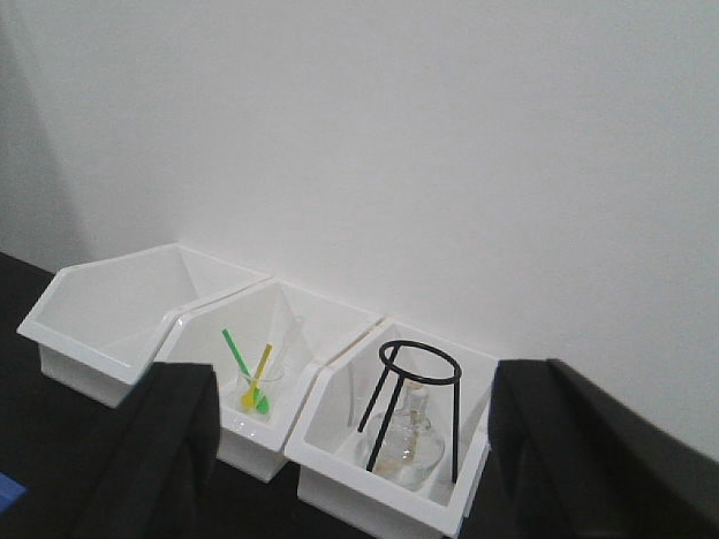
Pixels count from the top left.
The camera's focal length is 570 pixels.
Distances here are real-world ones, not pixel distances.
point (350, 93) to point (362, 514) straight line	44.6 cm
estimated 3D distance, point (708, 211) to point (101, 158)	75.7 cm
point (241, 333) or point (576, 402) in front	point (576, 402)
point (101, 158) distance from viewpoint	81.1 cm
